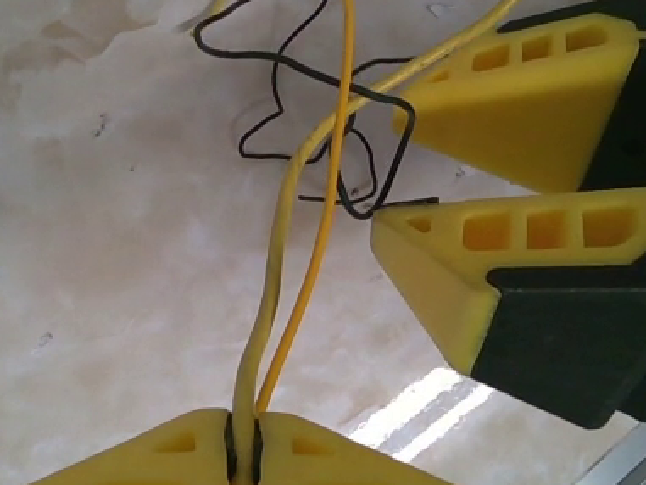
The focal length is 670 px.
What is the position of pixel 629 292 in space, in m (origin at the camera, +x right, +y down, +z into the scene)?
(0.055, 0.009, 0.128)

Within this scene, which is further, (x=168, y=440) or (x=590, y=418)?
(x=590, y=418)

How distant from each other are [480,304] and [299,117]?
0.166 m

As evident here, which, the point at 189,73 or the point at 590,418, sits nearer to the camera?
the point at 590,418

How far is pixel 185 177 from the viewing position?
10.40 inches

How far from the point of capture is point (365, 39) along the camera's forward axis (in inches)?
11.90

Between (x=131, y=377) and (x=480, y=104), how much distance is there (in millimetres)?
157

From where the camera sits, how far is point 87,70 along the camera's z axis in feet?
0.831

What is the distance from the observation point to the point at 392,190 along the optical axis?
29.9 cm

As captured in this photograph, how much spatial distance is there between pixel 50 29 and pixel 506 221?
195 mm

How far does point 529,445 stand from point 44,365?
209 mm

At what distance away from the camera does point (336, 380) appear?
0.279 m

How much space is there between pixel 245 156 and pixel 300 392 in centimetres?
9.8

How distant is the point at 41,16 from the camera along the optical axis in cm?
24.9

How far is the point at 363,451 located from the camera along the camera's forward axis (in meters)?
0.081

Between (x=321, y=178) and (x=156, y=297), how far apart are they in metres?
0.085

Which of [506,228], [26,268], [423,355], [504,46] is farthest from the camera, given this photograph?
[423,355]

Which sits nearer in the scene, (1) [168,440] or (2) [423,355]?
(1) [168,440]

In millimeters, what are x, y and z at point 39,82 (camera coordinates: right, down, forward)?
(-110, -62, 246)

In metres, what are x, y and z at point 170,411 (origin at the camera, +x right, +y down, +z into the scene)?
(-0.058, 0.064, 0.252)

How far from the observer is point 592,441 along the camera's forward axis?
1.056 ft

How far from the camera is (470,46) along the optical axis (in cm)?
19.2

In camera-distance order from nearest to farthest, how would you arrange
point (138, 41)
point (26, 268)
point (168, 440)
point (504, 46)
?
point (168, 440), point (504, 46), point (26, 268), point (138, 41)
